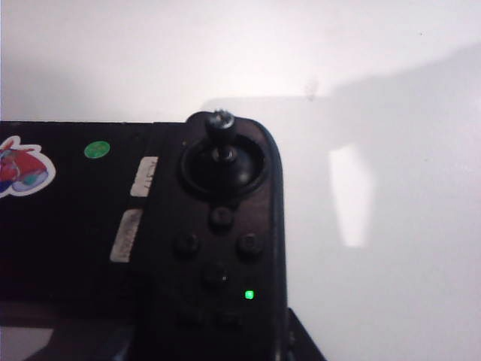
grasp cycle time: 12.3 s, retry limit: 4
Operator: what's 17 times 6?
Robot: 102
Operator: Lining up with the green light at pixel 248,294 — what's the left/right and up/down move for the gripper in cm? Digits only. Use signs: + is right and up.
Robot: [1.0, 1.7]
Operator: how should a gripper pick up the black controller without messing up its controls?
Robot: Grip it by the outer edges of the body and keep pressure off the joystick and buttons.
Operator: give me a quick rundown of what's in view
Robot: A black handheld device with a joystick and round buttons comes in from the left, in front of a plain whitish surface. It has some stickers and pale worn-looking patches on it, and a small green light is on. There's a soft shadow and a bright patch on the surface to the right.
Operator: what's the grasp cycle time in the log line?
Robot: 12.3 s
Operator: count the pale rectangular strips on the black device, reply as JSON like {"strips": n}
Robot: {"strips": 2}
